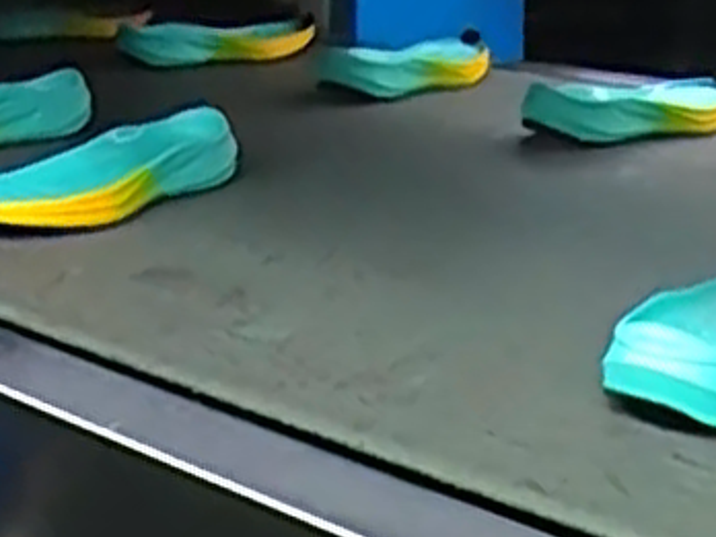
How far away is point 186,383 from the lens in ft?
1.923

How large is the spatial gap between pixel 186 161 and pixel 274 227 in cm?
9.0

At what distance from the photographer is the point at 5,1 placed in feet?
4.204

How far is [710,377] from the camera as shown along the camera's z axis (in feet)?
1.685

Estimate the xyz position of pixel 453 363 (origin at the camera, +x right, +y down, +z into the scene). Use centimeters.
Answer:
(4.2, 4.1, 59.8)

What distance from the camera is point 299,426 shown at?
538 mm

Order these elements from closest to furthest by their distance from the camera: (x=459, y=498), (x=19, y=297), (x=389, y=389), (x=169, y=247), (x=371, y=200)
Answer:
(x=459, y=498), (x=389, y=389), (x=19, y=297), (x=169, y=247), (x=371, y=200)

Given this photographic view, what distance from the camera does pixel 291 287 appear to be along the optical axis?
0.704 metres

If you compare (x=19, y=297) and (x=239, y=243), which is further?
(x=239, y=243)

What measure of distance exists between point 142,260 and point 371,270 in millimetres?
126

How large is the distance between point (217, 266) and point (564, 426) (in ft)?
0.848

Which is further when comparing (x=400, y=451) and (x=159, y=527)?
(x=159, y=527)

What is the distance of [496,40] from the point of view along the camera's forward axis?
1686 mm

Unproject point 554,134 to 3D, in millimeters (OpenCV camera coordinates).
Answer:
(148, -101, 1017)

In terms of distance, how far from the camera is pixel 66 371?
23.28 inches

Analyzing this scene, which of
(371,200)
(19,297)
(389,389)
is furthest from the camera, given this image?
(371,200)

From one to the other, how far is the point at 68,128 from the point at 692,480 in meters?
0.666

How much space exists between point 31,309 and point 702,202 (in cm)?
41.3

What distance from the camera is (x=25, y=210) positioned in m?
0.769

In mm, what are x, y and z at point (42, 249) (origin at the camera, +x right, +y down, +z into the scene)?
(-175, -10, 772)

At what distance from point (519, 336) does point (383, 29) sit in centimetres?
93.8

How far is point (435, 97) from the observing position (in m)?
1.157
